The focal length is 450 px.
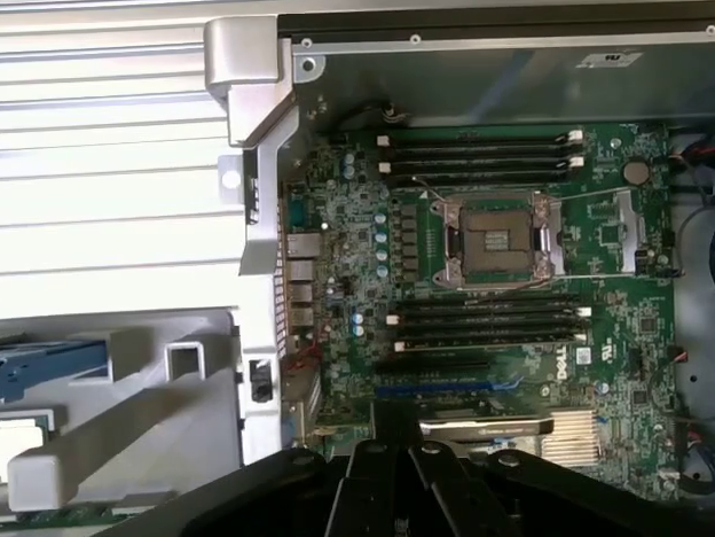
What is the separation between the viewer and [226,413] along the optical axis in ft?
1.228

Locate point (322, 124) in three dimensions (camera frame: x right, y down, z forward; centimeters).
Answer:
(-2.6, -10.6, 33.4)

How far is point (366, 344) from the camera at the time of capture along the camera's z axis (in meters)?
0.358

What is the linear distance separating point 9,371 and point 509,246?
34.0 cm

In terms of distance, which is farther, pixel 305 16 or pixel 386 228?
pixel 386 228

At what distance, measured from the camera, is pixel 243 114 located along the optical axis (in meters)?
0.212

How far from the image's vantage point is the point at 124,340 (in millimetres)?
354

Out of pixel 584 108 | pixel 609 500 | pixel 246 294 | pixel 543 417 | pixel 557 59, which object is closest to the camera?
pixel 609 500

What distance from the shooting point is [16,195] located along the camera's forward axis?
0.377 m

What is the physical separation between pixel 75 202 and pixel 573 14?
38.1 cm

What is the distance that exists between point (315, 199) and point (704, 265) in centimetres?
32.6

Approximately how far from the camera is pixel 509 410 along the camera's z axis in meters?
0.303

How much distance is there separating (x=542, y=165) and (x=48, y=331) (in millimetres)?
427

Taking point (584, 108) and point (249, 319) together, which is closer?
point (249, 319)

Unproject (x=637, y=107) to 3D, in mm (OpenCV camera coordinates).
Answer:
(206, -119, 330)

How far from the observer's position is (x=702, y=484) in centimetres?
35.8

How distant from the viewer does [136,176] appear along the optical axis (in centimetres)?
37.6

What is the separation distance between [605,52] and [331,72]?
143mm

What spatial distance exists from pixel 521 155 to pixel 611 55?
115mm

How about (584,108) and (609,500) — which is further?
(584,108)

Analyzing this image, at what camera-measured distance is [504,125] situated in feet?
1.166

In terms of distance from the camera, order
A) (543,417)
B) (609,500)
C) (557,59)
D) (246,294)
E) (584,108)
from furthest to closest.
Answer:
1. (584,108)
2. (543,417)
3. (557,59)
4. (246,294)
5. (609,500)

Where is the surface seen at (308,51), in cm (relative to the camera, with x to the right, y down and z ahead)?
(-2.3, -10.1, 21.0)
